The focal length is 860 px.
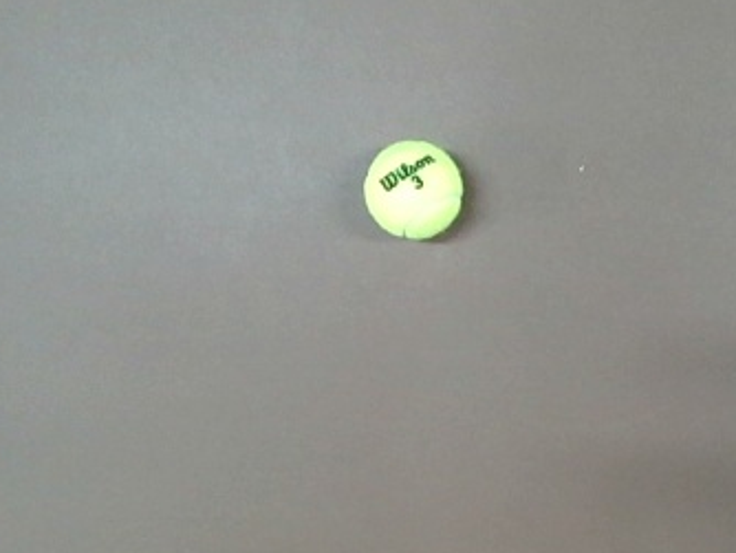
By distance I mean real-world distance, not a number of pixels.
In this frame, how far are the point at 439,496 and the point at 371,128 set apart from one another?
0.946 feet

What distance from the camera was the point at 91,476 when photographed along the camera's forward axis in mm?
715

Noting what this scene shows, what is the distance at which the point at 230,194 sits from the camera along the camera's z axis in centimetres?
68.2

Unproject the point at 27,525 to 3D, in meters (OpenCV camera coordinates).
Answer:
(-0.276, 0.205, 0.726)

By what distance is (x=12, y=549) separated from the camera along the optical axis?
0.730 metres

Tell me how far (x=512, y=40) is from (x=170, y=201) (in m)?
0.285

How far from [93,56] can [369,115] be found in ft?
0.693

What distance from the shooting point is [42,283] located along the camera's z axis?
71.2 cm

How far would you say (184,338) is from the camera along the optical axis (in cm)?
69.5

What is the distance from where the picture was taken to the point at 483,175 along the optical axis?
2.123ft

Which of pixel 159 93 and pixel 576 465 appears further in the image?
pixel 159 93

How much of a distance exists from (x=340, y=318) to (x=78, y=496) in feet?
0.861

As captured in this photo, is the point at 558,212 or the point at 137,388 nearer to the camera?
the point at 558,212

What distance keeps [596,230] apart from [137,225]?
0.351 m

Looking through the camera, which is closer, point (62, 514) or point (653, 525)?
point (653, 525)

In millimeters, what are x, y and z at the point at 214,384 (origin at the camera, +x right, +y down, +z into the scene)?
(-118, 86, 692)

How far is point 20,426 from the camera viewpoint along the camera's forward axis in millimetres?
722

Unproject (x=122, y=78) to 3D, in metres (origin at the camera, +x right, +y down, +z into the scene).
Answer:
(-0.180, -0.146, 0.692)

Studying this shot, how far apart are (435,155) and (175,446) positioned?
0.312m

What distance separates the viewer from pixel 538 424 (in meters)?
0.648

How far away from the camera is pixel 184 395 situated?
0.697m
